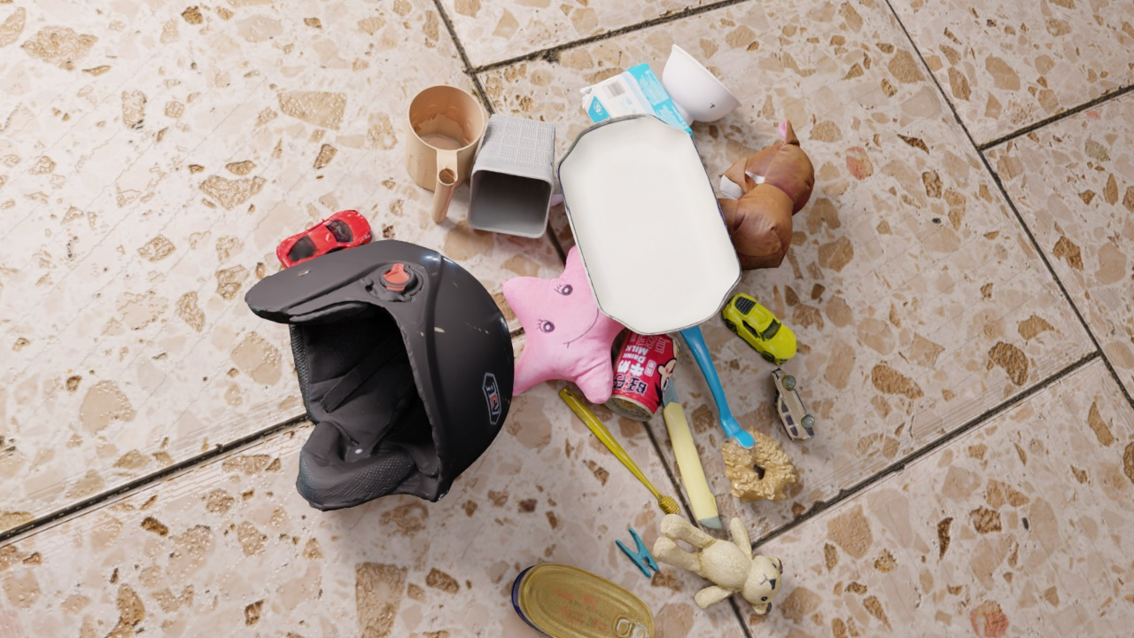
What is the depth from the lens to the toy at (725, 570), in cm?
87.7
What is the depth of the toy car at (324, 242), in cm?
89.8
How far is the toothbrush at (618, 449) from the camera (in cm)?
91.3
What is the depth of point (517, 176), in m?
0.887
